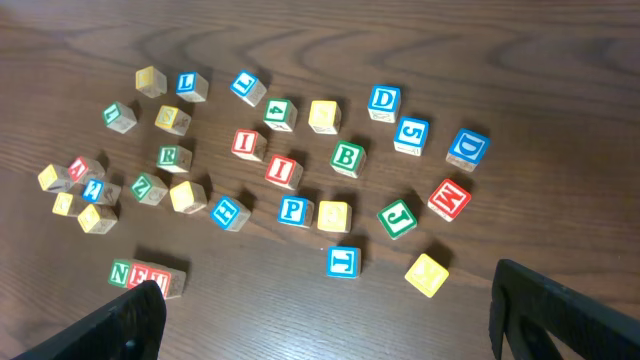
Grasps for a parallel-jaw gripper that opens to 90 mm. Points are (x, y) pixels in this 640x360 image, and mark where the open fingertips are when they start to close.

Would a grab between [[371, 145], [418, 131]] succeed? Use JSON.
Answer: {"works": false, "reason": "finger_hits_object"}

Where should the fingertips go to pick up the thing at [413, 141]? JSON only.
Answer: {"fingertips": [[389, 134], [435, 146]]}

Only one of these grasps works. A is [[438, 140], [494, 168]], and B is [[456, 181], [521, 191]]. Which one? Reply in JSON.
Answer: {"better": "A", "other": "misses"}

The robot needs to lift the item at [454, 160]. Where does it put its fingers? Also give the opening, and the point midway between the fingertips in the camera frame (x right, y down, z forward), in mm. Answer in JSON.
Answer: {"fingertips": [[442, 142], [489, 166]], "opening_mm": 53, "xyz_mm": [158, -26, 343]}

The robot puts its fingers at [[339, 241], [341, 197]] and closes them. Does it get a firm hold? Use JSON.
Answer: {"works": true}

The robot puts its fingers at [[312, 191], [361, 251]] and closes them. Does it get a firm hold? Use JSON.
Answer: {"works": false, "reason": "blocked"}

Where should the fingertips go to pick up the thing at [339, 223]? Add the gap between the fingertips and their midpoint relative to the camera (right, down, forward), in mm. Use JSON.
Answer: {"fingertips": [[336, 239], [342, 199]], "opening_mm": 46, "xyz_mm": [25, 45, 365]}

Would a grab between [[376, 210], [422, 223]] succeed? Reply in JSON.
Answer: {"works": true}

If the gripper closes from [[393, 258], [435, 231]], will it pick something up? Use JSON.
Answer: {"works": false, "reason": "slips"}

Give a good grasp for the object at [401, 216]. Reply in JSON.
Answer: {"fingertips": [[377, 234], [418, 207]]}

